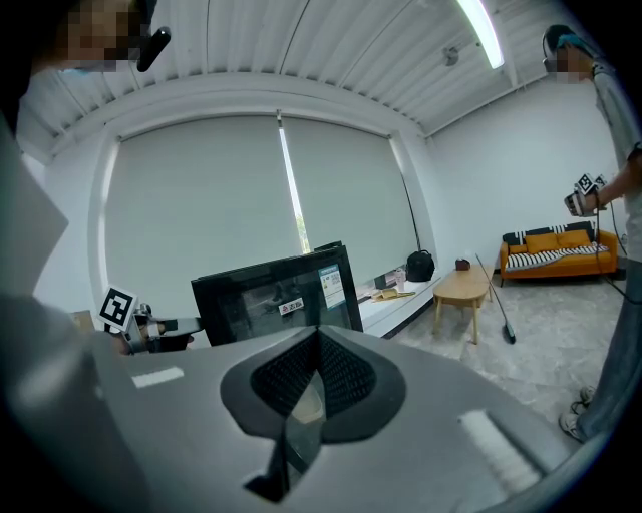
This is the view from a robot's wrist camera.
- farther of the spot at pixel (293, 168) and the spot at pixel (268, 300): The spot at pixel (293, 168).
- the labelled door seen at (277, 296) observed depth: 1.1 ft.
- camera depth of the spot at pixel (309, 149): 4.6 ft.
